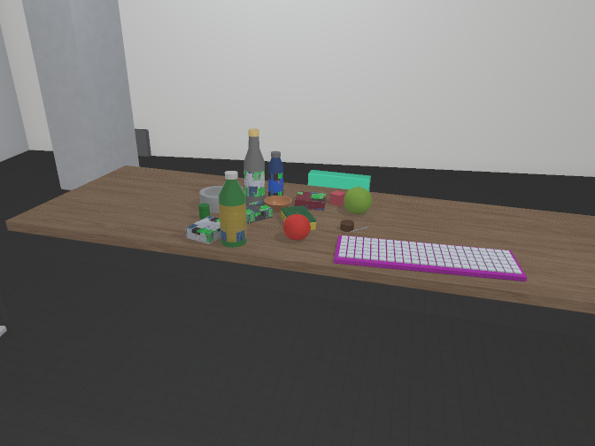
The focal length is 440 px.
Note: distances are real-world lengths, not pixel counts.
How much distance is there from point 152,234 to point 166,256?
1.261 metres

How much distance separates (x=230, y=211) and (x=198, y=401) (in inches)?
29.73

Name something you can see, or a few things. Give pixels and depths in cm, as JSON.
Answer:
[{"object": "box", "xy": [204, 230], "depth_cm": 111.1}, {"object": "bottle", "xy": [232, 211], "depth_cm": 105.5}, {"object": "bowl", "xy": [277, 201], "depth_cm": 134.8}]

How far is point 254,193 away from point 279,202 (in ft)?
0.291

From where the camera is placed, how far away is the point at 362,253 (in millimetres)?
1048

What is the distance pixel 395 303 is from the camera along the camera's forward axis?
6.546 feet

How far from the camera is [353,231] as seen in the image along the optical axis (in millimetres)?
1191

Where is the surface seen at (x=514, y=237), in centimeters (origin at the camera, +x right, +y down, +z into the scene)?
(59.4, 4.0, 117.9)

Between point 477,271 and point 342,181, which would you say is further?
point 342,181

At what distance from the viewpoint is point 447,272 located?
989mm

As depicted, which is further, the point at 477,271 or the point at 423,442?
the point at 423,442

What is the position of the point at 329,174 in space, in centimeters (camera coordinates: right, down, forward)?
(19.0, -28.3, 257.7)

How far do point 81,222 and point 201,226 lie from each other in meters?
0.344

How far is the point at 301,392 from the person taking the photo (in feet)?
4.929

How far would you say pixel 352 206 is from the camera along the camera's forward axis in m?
1.267

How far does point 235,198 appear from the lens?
3.423ft

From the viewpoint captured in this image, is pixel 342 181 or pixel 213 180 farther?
pixel 342 181

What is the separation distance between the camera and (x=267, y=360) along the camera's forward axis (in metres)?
1.643
